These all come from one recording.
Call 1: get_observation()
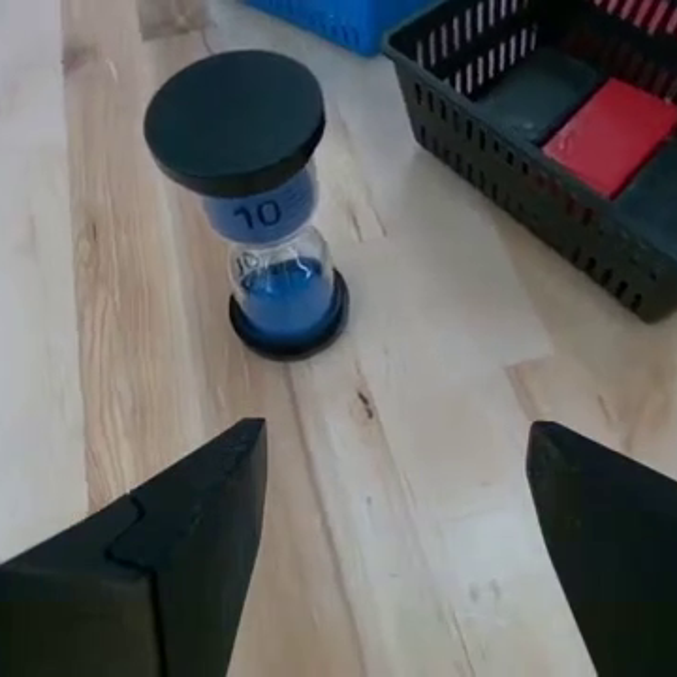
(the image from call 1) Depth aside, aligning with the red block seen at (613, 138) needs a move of 99 millimeters right and 46 millimeters up.
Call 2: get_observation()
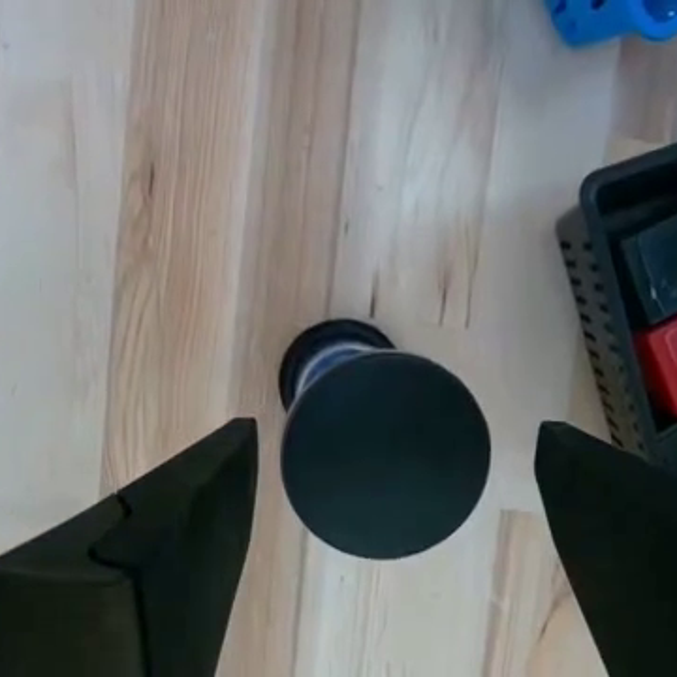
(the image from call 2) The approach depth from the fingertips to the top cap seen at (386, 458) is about 19 millimeters.
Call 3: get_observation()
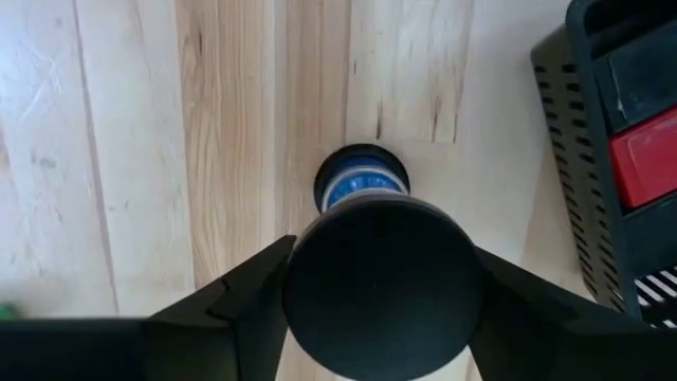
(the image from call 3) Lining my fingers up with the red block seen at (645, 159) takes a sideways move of 124 millimeters right.
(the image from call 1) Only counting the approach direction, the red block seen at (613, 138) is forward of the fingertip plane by 164 millimeters.
